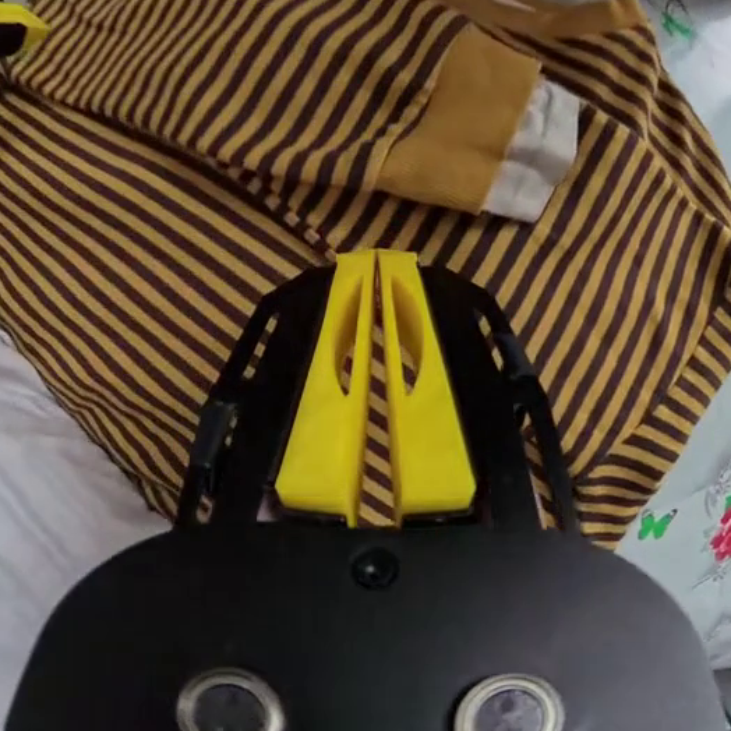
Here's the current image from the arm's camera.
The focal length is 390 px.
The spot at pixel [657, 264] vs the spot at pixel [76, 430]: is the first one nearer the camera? Yes
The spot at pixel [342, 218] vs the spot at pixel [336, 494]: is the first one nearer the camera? No
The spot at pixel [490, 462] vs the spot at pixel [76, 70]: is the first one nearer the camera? Yes
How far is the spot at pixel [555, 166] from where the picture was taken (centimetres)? The camera sees the spot at pixel [555, 166] at a depth of 13.8 cm.
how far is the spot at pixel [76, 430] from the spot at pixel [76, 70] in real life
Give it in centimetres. The estimated distance from the spot at pixel [76, 430] to the spot at pixel [76, 70] is 21.9 cm.
